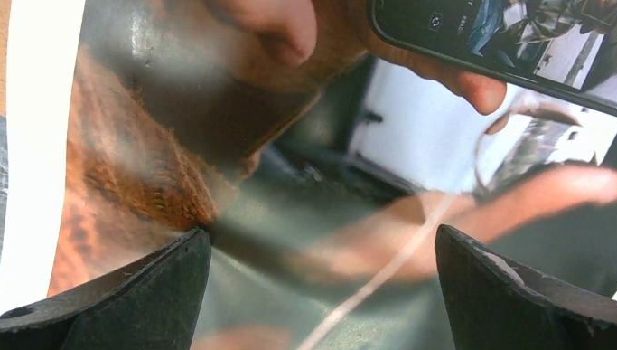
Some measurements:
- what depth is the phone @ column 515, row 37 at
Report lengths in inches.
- 5.4 in
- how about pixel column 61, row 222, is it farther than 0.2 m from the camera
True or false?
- False
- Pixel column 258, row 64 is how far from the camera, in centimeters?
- 12.4 cm
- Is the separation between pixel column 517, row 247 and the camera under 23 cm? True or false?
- True
